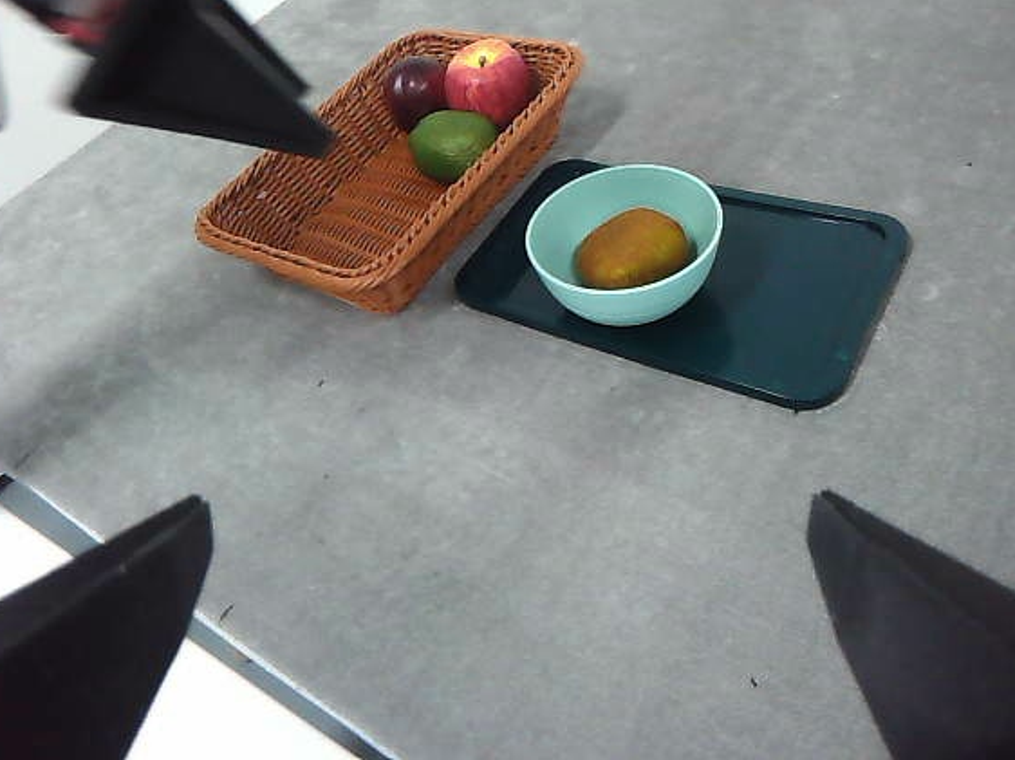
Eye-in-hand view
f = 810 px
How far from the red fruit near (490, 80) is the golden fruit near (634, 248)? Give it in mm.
About 209 millimeters
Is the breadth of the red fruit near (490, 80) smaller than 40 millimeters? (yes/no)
No
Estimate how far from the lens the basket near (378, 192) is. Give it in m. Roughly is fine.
About 0.66 meters
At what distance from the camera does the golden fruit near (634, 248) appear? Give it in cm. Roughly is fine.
About 50 centimeters
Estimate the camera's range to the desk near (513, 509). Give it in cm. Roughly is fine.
About 45 centimeters
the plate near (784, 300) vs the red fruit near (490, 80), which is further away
The red fruit
